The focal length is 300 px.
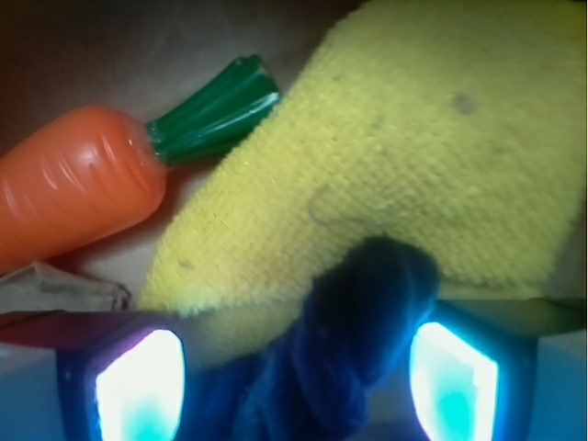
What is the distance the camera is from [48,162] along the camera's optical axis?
62 millimetres

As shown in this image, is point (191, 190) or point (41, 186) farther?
point (191, 190)

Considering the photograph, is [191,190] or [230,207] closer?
[230,207]

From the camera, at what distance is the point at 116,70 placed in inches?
2.90

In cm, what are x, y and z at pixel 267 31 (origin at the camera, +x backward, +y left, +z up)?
(-7.5, 0.3, 4.9)

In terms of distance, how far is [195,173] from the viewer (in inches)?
3.27

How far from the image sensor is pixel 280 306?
6.4 cm

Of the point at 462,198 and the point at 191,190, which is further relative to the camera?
the point at 191,190

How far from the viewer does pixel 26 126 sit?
0.236 ft

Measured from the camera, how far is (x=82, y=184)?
2.46 inches

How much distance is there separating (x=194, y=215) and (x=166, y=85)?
0.122 ft

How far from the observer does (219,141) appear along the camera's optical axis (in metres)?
0.07

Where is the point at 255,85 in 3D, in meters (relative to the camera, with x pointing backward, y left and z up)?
(-0.065, 0.005, 0.030)

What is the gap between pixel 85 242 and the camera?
0.07 metres

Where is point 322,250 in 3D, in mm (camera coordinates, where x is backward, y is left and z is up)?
(-60, -9, -5)

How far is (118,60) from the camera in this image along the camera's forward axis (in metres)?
0.07

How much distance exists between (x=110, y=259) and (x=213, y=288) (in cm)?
3.9

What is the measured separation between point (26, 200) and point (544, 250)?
10.9 cm

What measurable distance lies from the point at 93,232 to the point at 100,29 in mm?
49

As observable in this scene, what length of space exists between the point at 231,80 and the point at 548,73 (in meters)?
0.06

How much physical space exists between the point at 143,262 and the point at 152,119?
0.04 metres
